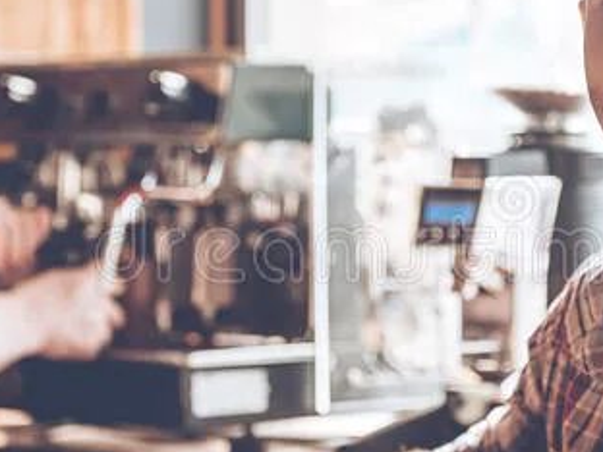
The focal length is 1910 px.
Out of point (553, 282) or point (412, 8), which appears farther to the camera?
point (412, 8)

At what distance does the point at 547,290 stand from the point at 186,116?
956mm

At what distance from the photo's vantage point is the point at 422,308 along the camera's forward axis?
3.05 metres

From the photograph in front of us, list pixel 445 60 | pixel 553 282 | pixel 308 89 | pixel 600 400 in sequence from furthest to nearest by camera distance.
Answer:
pixel 445 60 > pixel 308 89 > pixel 553 282 > pixel 600 400

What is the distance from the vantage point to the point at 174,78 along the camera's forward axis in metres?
3.18

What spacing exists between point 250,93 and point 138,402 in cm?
52

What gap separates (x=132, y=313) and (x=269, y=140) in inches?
15.5

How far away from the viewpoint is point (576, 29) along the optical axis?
252cm

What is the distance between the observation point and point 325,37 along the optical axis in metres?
4.24

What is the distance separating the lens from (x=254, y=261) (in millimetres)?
3036

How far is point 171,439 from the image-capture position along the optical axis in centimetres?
313

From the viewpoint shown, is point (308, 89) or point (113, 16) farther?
point (113, 16)

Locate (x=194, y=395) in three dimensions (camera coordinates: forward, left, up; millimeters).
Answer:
(2954, 165, -261)

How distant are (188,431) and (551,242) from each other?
785 millimetres

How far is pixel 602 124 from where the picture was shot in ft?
5.64

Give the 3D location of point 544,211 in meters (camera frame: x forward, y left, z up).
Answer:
(2.46, -0.31, 0.02)

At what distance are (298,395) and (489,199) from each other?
0.62 meters

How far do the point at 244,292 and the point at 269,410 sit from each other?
8.0 inches

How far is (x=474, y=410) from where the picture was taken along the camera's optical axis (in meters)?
2.53

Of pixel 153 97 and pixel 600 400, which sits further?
pixel 153 97

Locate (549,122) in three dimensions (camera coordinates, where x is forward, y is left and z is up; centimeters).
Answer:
(253, -33, 14)

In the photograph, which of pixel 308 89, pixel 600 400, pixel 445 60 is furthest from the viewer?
pixel 445 60

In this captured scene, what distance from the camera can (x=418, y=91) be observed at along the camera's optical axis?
3.80m
